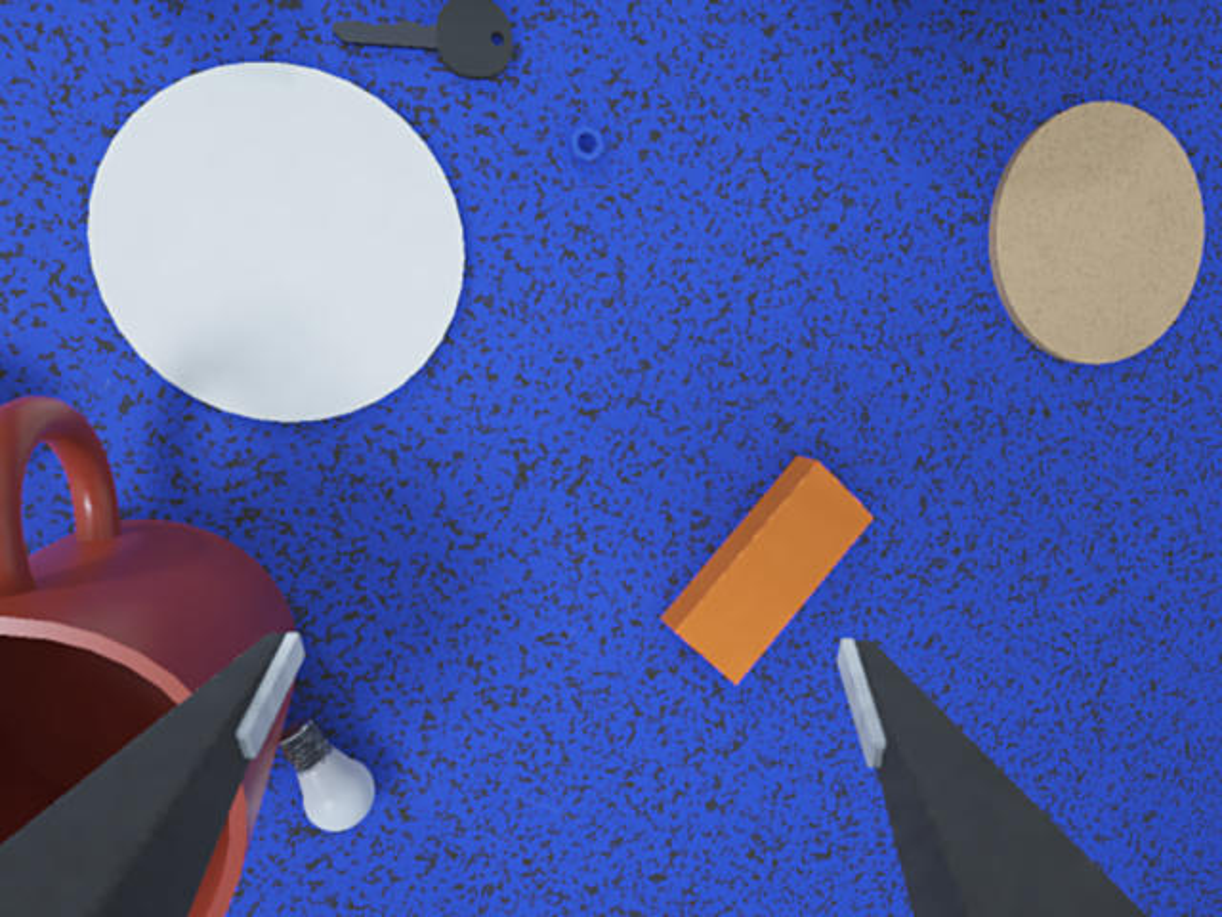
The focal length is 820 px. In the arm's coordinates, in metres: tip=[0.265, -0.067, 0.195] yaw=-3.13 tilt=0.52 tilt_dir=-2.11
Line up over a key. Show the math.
Key: pixel (447, 37)
Where the gripper would land: (478, 510)
Offset right in the picture ≈ -0.008 m
Offset up in the picture ≈ 0.140 m
Picture right, in the arm's axes = (cos(yaw), sin(yaw)) = (cos(-3.13), sin(-3.13)) = (-1.000, -0.012)
Picture up, in the arm's axes = (-sin(yaw), cos(yaw)) = (0.012, -1.000)
Move = offset right × picture right + offset up × picture up = -0.008 × (-1.000, -0.012) + 0.140 × (0.012, -1.000) = (0.010, -0.140) m
Goal = tip + move = (0.265, -0.067) + (0.010, -0.140) = (0.275, -0.207) m
Length of the move = √(0.010² + (-0.140)²) = 0.140 m
Lined up before the move (within 0.02 m)? 0.140 ≥ 0.02, so no
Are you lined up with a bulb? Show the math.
Bulb: pixel (327, 778)
Where the gripper would land: (478, 510)
Offset right in the picture ≈ -0.047 m
Offset up in the picture ≈ -0.073 m
Picture right, in the arm's axes = (cos(yaw), sin(yaw)) = (cos(-3.13), sin(-3.13)) = (-1.000, -0.012)
Picture up, in the arm's axes = (-sin(yaw), cos(yaw)) = (0.012, -1.000)
Move = offset right × picture right + offset up × picture up = -0.047 × (-1.000, -0.012) + (-0.073) × (0.012, -1.000) = (0.046, 0.074) m
Goal = tip + move = (0.265, -0.067) + (0.046, 0.074) = (0.311, 0.007) m
Length of the move = √(0.046² + 0.074²) = 0.087 m
Lined up (within 0.02 m)? 0.087 ≥ 0.02, so no
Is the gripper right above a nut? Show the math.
Nut: pixel (592, 138)
Where the gripper would land: (478, 510)
Offset right in the picture ≈ 0.035 m
Offset up in the picture ≈ 0.116 m
Picture right, in the arm's axes = (cos(yaw), sin(yaw)) = (cos(-3.13), sin(-3.13)) = (-1.000, -0.012)
Picture up, in the arm's axes = (-sin(yaw), cos(yaw)) = (0.012, -1.000)
Move = offset right × picture right + offset up × picture up = 0.035 × (-1.000, -0.012) + 0.116 × (0.012, -1.000) = (-0.034, -0.116) m
Goal = tip + move = (0.265, -0.067) + (-0.034, -0.116) = (0.231, -0.183) m
Length of the move = √((-0.034)² + (-0.116)²) = 0.121 m
Lined up (within 0.02 m)? 0.121 ≥ 0.02, so no
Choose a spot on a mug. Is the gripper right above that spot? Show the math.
Mug: pixel (126, 614)
Where the gripper would land: (478, 510)
Offset right in the picture ≈ -0.077 m
Offset up in the picture ≈ -0.003 m
Picture right, in the arm's axes = (cos(yaw), sin(yaw)) = (cos(-3.13), sin(-3.13)) = (-1.000, -0.012)
Picture up, in the arm's axes = (-sin(yaw), cos(yaw)) = (0.012, -1.000)
Move = offset right × picture right + offset up × picture up = -0.077 × (-1.000, -0.012) + (-0.003) × (0.012, -1.000) = (0.077, 0.004) m
Goal = tip + move = (0.265, -0.067) + (0.077, 0.004) = (0.342, -0.063) m
Length of the move = √(0.077² + 0.004²) = 0.077 m
Lined up (within 0.02 m)? 0.077 ≥ 0.02, so no
